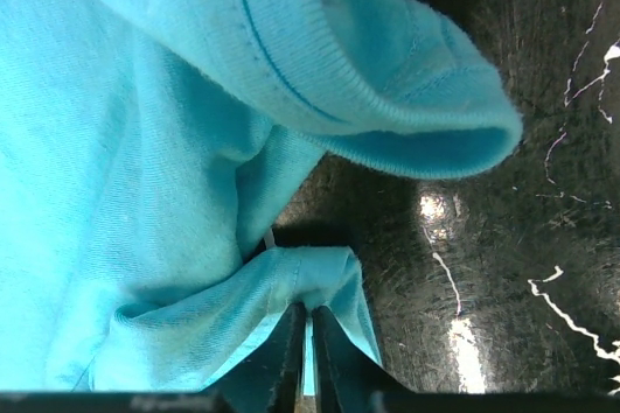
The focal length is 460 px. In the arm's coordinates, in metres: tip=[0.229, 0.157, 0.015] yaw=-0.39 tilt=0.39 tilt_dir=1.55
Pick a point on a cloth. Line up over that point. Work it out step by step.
Cloth: pixel (133, 120)
Spot straight below the gripper: (310, 304)
Offset right in the image: about -0.044 m
Offset up in the image: about 0.064 m
Image right, in the arm's axes = (cos(yaw), sin(yaw)) = (cos(-0.39), sin(-0.39)) = (0.925, -0.380)
Image up, in the arm's axes = (-sin(yaw), cos(yaw)) = (0.380, 0.925)
Move = offset right * image right + offset up * image up = -0.044 * (0.925, -0.380) + 0.064 * (0.380, 0.925) = (-0.016, 0.076) m
Target = tip + move = (0.229, 0.157) + (-0.016, 0.076) = (0.213, 0.233) m
Distance to move = sqrt((-0.016)^2 + 0.076^2) = 0.078 m
Lined up to begin with (within 0.02 m)? 0.078 >= 0.02, so no
